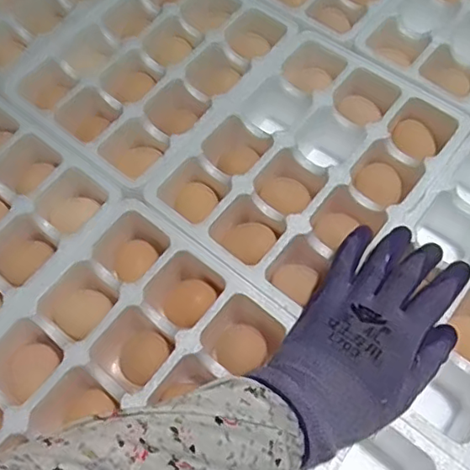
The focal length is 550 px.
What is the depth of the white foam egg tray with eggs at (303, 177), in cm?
50.8
